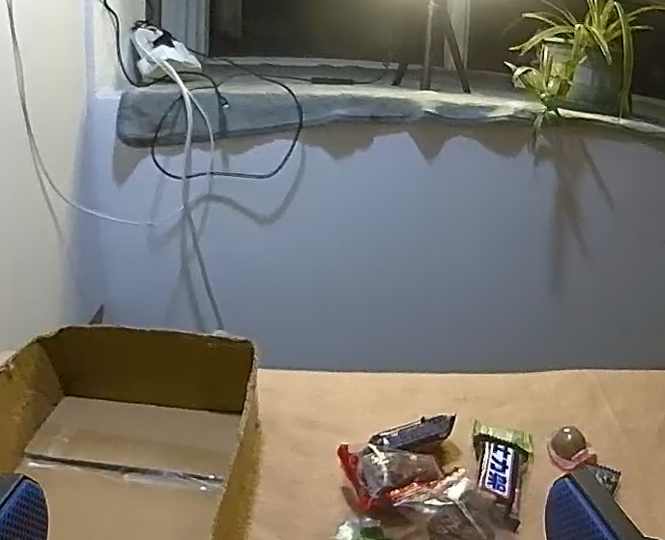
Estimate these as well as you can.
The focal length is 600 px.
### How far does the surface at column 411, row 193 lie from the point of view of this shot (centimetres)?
85.8

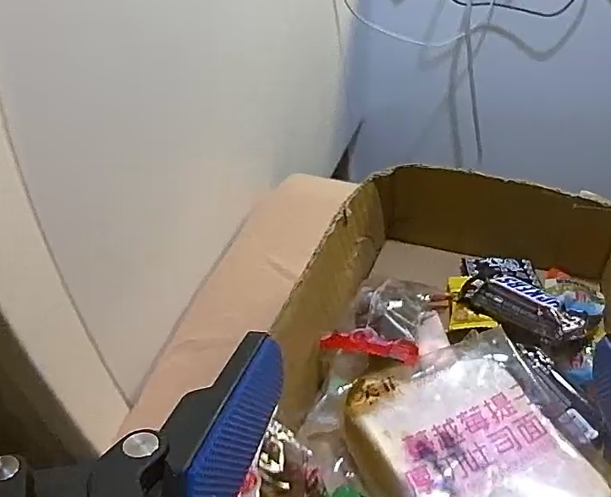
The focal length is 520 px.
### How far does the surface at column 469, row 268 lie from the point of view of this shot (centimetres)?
32.5

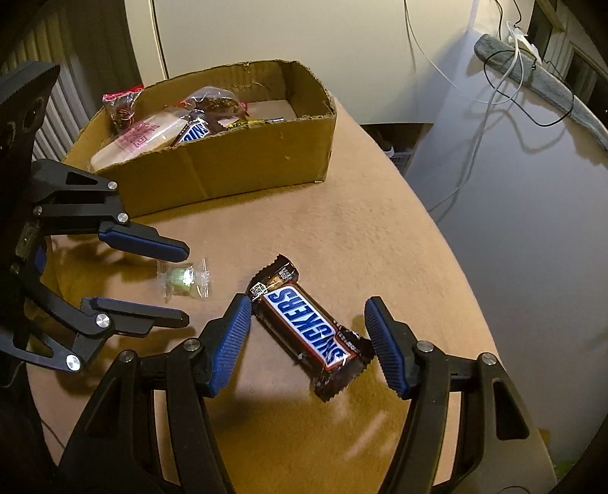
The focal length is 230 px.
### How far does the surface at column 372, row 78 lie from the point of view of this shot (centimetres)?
38.7

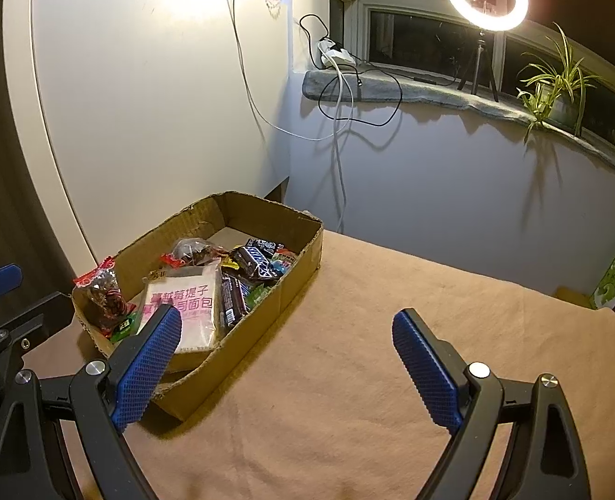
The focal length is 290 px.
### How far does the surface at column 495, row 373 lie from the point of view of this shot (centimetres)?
23.9

